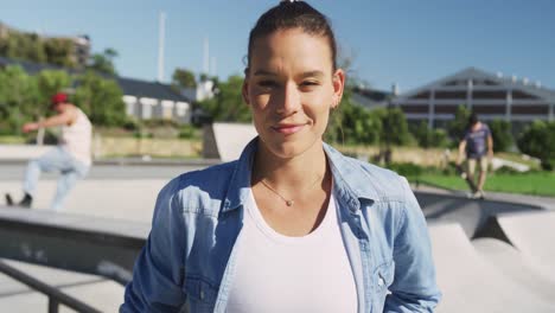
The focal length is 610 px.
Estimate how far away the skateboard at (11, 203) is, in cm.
875.8
